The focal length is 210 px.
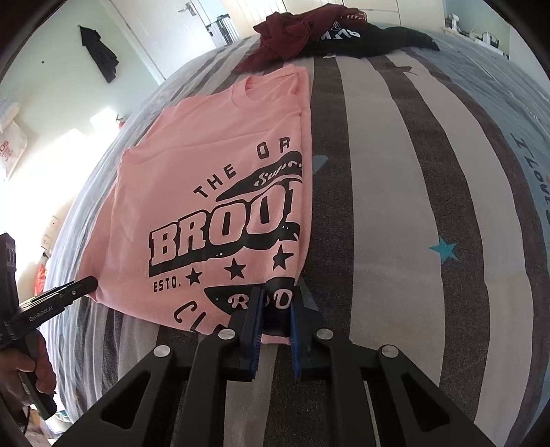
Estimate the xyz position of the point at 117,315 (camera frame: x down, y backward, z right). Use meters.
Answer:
(0.079, -0.162, -0.161)

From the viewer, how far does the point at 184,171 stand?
0.201m

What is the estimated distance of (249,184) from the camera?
164 mm

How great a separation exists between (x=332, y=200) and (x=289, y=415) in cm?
14.5

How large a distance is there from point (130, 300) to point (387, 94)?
0.355 meters

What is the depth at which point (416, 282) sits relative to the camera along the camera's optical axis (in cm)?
10.4

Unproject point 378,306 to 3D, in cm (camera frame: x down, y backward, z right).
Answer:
(3.9, -10.6, 5.9)

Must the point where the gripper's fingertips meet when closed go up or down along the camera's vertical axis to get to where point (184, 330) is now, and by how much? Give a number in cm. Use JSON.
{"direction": "down", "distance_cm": 3.2}

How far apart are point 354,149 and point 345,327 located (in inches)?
5.54

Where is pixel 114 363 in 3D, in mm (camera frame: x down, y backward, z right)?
(124, -137, -160)

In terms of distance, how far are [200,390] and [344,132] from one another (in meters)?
0.213

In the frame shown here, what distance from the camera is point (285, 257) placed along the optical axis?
4.68 inches

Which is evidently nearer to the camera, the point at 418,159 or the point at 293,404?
the point at 293,404

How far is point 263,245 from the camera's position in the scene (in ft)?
0.428

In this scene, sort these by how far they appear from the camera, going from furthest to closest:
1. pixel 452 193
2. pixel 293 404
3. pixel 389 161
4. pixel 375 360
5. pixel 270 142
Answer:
1. pixel 270 142
2. pixel 389 161
3. pixel 452 193
4. pixel 293 404
5. pixel 375 360

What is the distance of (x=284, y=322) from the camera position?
10.3 centimetres

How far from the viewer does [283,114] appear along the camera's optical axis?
0.194 m

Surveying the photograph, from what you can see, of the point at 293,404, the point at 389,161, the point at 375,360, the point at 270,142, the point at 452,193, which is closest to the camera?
the point at 375,360

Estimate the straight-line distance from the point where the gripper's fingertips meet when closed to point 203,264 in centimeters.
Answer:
5.7

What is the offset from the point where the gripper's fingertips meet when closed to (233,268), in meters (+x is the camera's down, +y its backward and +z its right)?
(-0.017, -0.005, -0.028)

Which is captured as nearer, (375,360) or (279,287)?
(375,360)

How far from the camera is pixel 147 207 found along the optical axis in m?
0.192

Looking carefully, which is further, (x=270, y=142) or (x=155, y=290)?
(x=270, y=142)

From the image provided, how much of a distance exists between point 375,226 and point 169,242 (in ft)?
0.524

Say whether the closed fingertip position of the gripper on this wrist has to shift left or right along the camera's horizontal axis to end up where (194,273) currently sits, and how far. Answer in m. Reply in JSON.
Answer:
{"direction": "left", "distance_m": 0.059}

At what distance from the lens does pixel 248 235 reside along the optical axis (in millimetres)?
139

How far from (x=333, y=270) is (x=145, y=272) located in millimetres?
154
